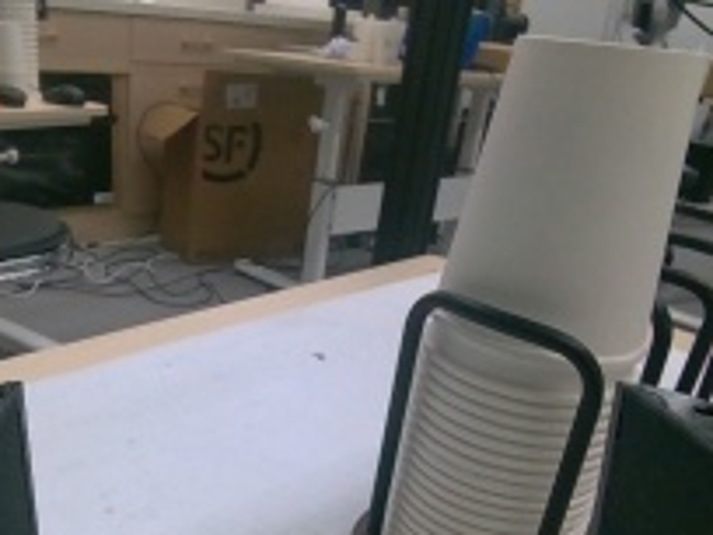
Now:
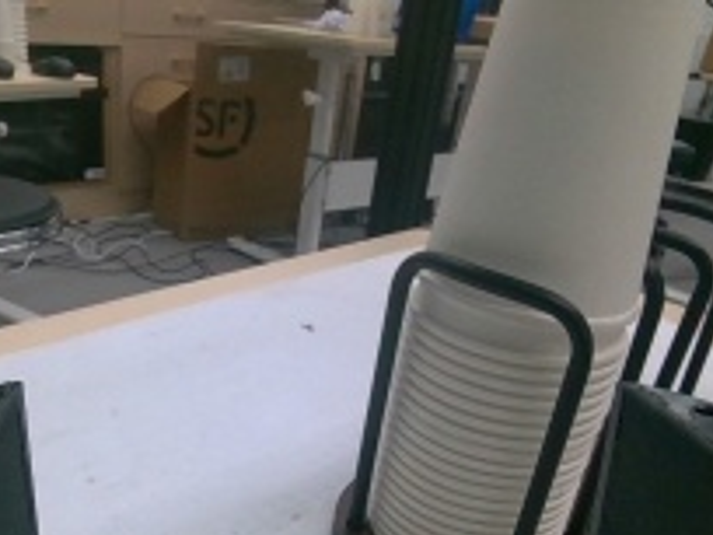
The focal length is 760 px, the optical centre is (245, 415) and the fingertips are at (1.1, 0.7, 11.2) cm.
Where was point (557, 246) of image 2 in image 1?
[567, 288]
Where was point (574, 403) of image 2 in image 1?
[586, 439]
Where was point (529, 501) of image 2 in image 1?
[542, 534]
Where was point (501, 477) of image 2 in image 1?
[515, 511]
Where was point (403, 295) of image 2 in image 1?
[417, 332]
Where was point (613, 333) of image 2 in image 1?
[623, 371]
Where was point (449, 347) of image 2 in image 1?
[461, 384]
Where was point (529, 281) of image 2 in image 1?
[541, 323]
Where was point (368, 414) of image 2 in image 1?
[383, 447]
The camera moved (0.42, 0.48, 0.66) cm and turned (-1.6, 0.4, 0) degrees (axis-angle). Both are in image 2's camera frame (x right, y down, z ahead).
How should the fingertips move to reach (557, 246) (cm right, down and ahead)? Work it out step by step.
In image 1: (567, 288)
Lens distortion: small, but the point shifts too little to triangulate reliably
Estimated depth ≈ 22.5 cm
Right of the camera = (x - centre x) · depth / focal length = (557 - 245) · 22.5 / 760 = 9.2 cm
Down from the camera = (y - centre y) · depth / focal length = (246 - 415) · 22.5 / 760 = -5.0 cm
Offset = (right, down, depth) - fingertips = (9.2, -5.0, 22.5) - (1.1, 0.7, 11.2) = (8.1, -5.7, 11.3) cm
Would the fingertips close on that exact spot? no
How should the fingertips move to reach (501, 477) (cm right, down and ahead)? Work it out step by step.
In image 1: (515, 511)
Lens distortion: small, but the point shifts too little to triangulate reliably
Estimated depth ≈ 25.6 cm
Right of the camera = (x - centre x) · depth / focal length = (501 - 245) · 25.6 / 760 = 8.6 cm
Down from the camera = (y - centre y) · depth / focal length = (477 - 415) · 25.6 / 760 = 2.1 cm
Offset = (right, down, depth) - fingertips = (8.6, 2.1, 25.6) - (1.1, 0.7, 11.2) = (7.5, 1.4, 14.4) cm
Would the fingertips close on that exact spot? no
